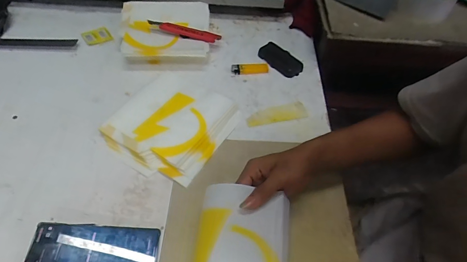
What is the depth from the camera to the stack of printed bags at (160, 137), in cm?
55.5
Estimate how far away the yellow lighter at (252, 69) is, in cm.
65.8
